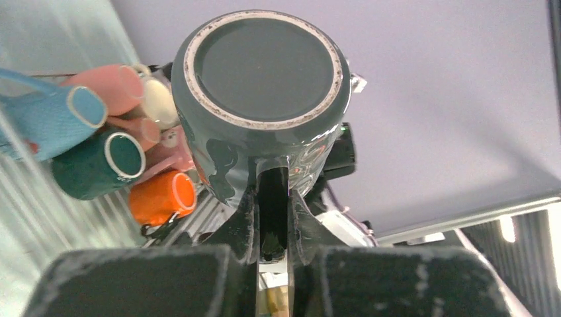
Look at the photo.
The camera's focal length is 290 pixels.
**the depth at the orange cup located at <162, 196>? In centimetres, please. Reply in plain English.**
The distance from the camera to the orange cup located at <162, 196> is 47.6 centimetres.

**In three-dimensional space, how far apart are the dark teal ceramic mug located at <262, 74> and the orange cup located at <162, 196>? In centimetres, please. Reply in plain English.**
Going straight from the dark teal ceramic mug located at <262, 74> to the orange cup located at <162, 196> covers 41.4 centimetres.

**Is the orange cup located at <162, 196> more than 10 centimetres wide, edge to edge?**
no

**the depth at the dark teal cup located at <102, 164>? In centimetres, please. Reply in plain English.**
Seen from the camera, the dark teal cup located at <102, 164> lies at a depth of 36.7 centimetres.

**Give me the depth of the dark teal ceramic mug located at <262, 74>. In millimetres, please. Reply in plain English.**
Looking through the camera, the dark teal ceramic mug located at <262, 74> is about 124 millimetres away.

